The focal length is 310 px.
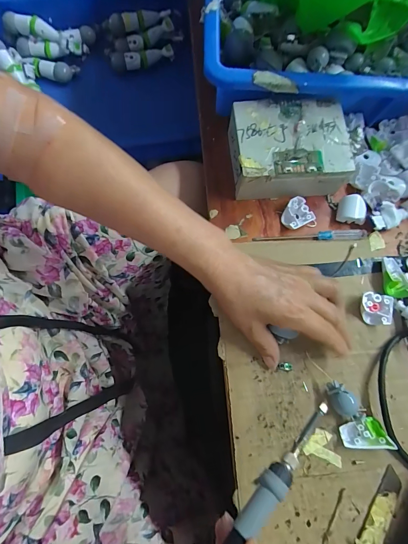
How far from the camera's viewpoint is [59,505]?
13.50 inches

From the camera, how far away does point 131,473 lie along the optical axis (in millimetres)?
419

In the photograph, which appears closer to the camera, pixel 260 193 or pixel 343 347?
pixel 343 347

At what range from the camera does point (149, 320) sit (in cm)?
61.3

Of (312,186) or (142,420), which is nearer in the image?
(312,186)

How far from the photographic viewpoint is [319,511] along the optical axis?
285 millimetres

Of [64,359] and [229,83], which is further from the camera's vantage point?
[64,359]

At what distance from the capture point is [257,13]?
1.280 feet

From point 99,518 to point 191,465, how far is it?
0.852 ft

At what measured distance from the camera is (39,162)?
23.8cm

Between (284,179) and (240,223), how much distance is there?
6.7 centimetres

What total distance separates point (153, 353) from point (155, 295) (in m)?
0.189

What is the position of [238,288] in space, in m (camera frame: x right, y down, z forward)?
(0.030, 0.014, 0.272)

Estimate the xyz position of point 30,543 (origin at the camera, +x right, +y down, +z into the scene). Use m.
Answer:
(-0.178, 0.279, 0.319)

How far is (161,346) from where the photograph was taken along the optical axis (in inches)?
27.38

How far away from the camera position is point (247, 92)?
0.328m

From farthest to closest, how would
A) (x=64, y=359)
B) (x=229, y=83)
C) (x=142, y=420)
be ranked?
(x=142, y=420)
(x=64, y=359)
(x=229, y=83)

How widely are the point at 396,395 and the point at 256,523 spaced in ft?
0.625

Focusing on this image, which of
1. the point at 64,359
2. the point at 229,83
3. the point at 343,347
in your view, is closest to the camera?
the point at 343,347

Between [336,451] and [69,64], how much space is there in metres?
0.796

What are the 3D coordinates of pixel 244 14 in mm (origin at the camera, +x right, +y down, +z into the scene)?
(52, -328, 397)

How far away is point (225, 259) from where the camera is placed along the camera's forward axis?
27.2cm

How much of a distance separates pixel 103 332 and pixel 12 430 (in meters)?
0.179
